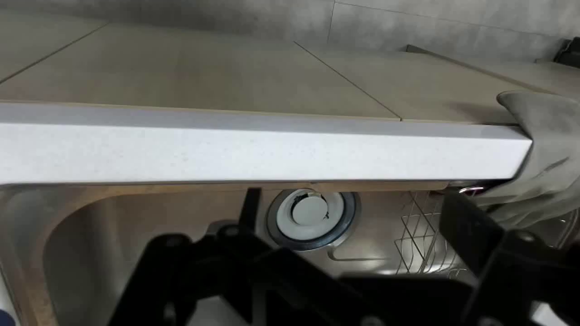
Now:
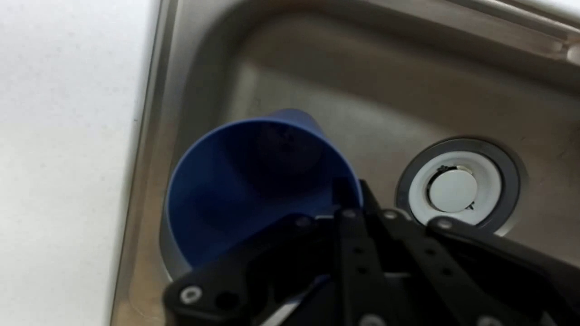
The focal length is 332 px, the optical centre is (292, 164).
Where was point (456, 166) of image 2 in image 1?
[308, 194]
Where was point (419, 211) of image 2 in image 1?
[289, 231]
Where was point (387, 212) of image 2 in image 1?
on the gripper
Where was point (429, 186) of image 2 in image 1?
[292, 210]
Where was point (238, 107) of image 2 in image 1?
[106, 218]
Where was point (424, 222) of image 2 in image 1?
[295, 238]
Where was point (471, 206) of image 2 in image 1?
[327, 215]
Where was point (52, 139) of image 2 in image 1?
out of view
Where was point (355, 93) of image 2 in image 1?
hidden
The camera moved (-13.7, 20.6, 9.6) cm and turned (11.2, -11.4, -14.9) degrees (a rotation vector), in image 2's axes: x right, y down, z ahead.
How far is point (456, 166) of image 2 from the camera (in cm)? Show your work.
Match in image 1: (308, 194)
Lens distortion: small
Without the rotation = (308, 194) rotated by (-11.2, 11.4, 14.9) degrees = (359, 275)
Disparity in y = 275 - 166 = 109 px
Pixels from centre = 275 - 164 = 111 px
Depth = (focal length * move down - pixels from centre * move ahead) / disparity = (332 * 20.6 - 111 * 9.6) / 109 = (6839.2 - 1065.6) / 109 = 5773.6 / 109 = 53.0 cm
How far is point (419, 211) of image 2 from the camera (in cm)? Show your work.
Match in image 1: (289, 231)
Lens distortion: small
Without the rotation = (289, 231) rotated by (-11.2, 11.4, 14.9) degrees = (330, 309)
Disparity in y = 309 - 211 = 98 px
Pixels from centre = 309 - 164 = 145 px
Depth = (focal length * move down - pixels from centre * move ahead) / disparity = (332 * 20.6 - 145 * 9.6) / 98 = (6839.2 - 1392) / 98 = 5447.2 / 98 = 55.6 cm
